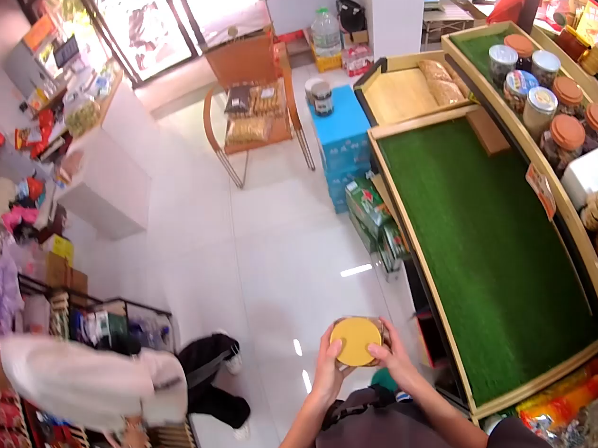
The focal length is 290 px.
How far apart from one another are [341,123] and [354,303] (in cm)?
99.2

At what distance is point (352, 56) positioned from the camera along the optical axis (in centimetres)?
222.0

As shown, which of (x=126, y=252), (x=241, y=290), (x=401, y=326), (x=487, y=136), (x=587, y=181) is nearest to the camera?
(x=587, y=181)

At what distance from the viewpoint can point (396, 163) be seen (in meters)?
1.13

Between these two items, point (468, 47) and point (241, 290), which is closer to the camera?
point (468, 47)

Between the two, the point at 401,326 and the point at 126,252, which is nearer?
the point at 401,326

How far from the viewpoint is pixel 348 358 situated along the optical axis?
0.47 m

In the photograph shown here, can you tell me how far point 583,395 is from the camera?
48.2 centimetres

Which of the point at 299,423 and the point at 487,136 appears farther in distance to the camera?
the point at 487,136

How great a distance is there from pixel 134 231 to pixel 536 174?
254.7cm

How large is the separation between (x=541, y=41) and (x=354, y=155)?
1.02 meters

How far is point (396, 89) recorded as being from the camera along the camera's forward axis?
1.40 metres

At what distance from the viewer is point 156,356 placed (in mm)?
790

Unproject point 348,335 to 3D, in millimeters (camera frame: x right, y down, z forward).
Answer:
(81, 196, 481)

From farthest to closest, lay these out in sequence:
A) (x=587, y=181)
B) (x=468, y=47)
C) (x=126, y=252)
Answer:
1. (x=126, y=252)
2. (x=468, y=47)
3. (x=587, y=181)

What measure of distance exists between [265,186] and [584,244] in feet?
6.14

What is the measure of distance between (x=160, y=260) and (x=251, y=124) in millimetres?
1215

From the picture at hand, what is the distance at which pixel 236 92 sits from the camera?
1661mm

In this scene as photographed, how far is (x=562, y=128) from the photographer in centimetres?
43.9

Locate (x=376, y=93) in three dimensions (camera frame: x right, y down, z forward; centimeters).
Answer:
(39.8, -70.2, 141.4)

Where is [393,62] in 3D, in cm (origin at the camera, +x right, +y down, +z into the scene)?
(51.8, -95.2, 145.0)

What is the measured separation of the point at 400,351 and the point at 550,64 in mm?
837

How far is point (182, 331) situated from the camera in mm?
1710
